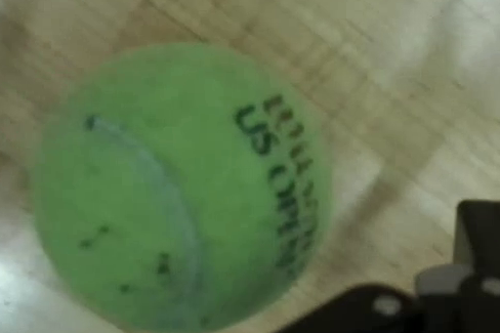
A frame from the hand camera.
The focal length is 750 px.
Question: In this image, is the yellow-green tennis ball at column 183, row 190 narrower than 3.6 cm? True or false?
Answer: false

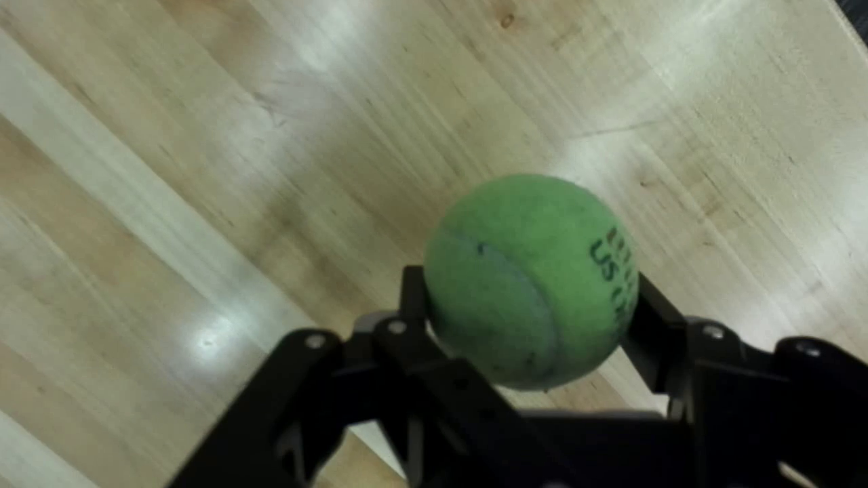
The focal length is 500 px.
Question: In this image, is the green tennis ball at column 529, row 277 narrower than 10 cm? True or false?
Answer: true

